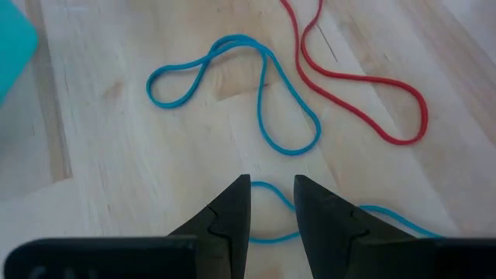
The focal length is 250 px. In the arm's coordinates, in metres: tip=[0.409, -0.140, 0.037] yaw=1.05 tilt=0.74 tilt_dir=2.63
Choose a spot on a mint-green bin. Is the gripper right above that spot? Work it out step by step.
Mint-green bin: pixel (18, 33)
Going straight down, the gripper lands at: (270, 194)
Gap right in the image: about -0.145 m
Gap up in the image: about 0.090 m
Image right, in the arm's axes = (cos(yaw), sin(yaw)) = (cos(1.05), sin(1.05)) = (0.498, 0.867)
Image up, in the arm's axes = (-sin(yaw), cos(yaw)) = (-0.867, 0.498)
Move = gap right * image right + gap up * image up = -0.145 * (0.498, 0.867) + 0.090 * (-0.867, 0.498) = (-0.150, -0.081) m
Target = tip + move = (0.409, -0.140) + (-0.150, -0.081) = (0.259, -0.221) m
Length of the move = sqrt((-0.150)^2 + (-0.081)^2) = 0.170 m
Lined up (within 0.02 m)? 0.170 >= 0.02, so no
